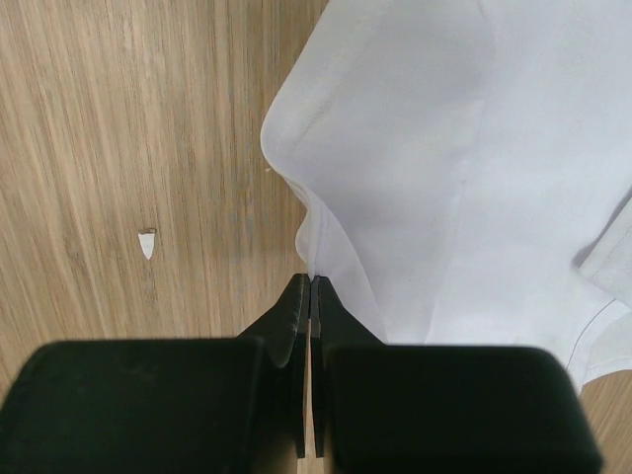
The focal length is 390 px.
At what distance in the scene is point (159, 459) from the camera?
0.03 m

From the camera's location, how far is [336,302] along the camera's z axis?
0.11m

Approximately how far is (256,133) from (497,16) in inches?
4.10

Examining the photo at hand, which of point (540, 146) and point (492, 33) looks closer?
point (492, 33)

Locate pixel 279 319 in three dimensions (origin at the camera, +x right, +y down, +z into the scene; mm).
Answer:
(-9, 21, 96)

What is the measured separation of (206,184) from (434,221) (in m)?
0.11

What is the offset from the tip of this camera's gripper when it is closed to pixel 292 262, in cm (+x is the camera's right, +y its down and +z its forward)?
(-0.9, -0.6, 3.8)

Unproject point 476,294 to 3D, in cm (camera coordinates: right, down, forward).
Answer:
(8.9, 3.3, 21.6)

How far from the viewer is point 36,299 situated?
17.1 cm

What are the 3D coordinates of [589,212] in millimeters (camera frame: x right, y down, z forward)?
(145, -13, 204)

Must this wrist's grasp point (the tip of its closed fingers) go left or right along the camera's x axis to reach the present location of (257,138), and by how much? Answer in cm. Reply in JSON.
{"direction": "left", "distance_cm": 2.2}

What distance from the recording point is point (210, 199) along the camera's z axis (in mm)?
166

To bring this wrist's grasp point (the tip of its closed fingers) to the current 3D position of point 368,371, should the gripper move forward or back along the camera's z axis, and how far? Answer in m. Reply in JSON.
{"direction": "back", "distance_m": 0.117}

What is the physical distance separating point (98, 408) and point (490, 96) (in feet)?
0.58

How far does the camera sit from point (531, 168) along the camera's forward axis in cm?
18.4

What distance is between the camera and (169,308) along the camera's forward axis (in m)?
0.19

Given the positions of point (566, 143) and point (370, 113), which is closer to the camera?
point (370, 113)

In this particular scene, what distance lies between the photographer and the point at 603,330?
25.4 centimetres

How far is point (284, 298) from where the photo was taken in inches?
4.47

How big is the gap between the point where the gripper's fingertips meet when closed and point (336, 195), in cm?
4.4

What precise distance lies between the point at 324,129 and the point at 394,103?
3.1cm

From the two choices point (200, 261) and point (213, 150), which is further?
point (200, 261)

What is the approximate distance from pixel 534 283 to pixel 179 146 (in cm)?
20.4

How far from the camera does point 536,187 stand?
18.9 centimetres

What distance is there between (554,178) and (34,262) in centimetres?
24.3
